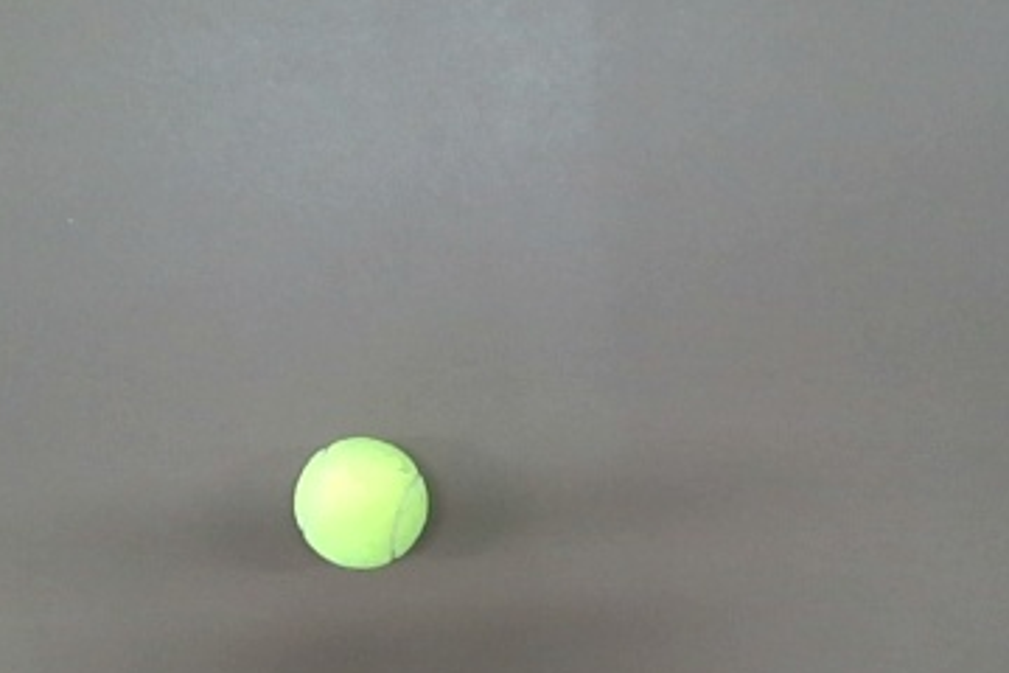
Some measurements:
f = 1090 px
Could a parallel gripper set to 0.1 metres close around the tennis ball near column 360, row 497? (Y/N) Y
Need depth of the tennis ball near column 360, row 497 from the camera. 0.527 metres
